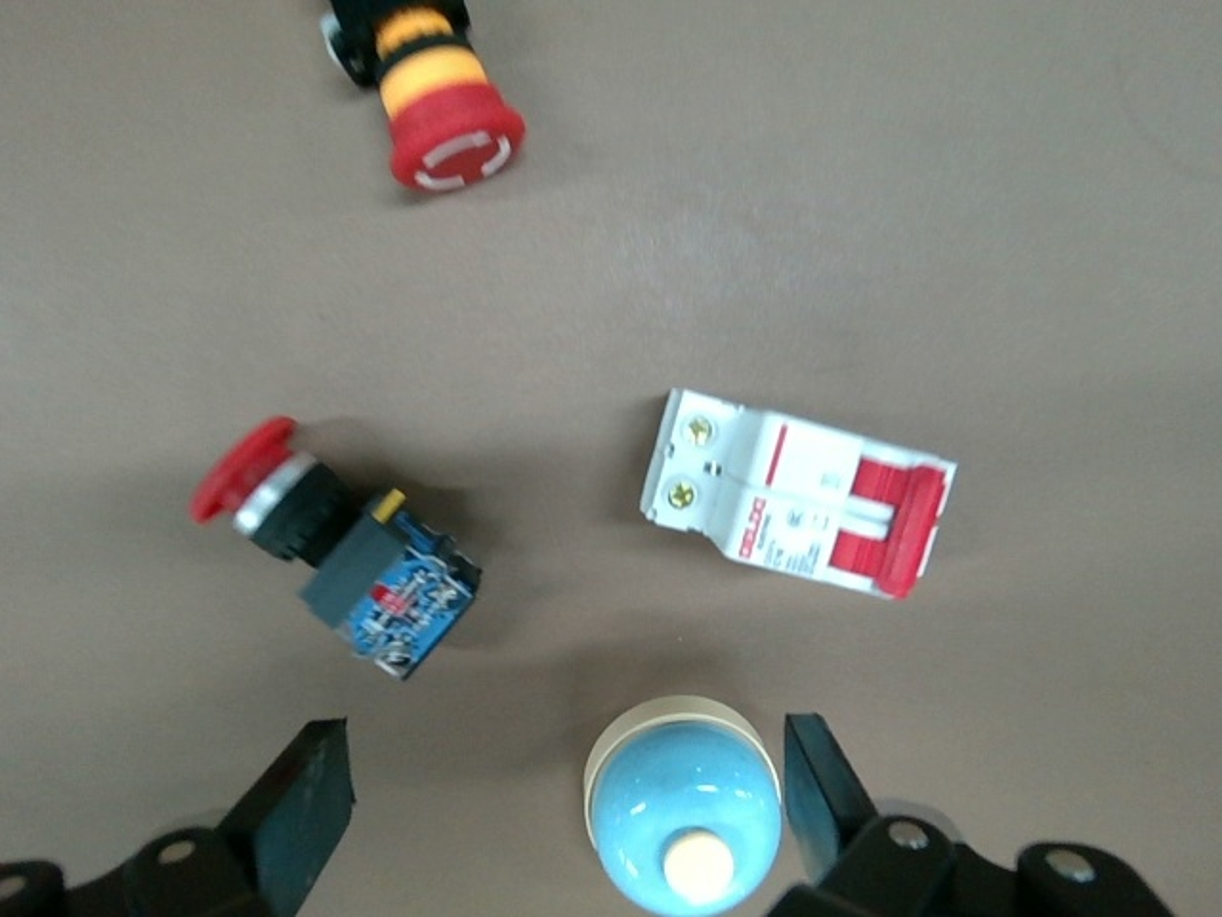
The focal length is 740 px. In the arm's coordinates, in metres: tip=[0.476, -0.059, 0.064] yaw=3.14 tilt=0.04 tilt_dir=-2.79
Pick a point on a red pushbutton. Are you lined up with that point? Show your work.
Red pushbutton: at (337, 554)
Going straight down, the gripper lands at: (570, 623)
Error right in the picture: about -0.063 m
Error up in the picture: about 0.031 m
Picture right, in the arm's axes = (cos(yaw), sin(yaw)) = (cos(3.14), sin(3.14)) = (-1.000, 0.002)
Picture up, in the arm's axes = (-sin(yaw), cos(yaw)) = (-0.002, -1.000)
Move = error right * picture right + error up * picture up = -0.063 * (-1.000, 0.002) + 0.031 * (-0.002, -1.000) = (0.063, -0.031) m
New position = tip + move = (0.476, -0.059) + (0.063, -0.031) = (0.539, -0.090) m
Length of the move = sqrt(0.063^2 + (-0.031)^2) = 0.070 m
Lined up (within 0.02 m)? 0.070 >= 0.02, so no
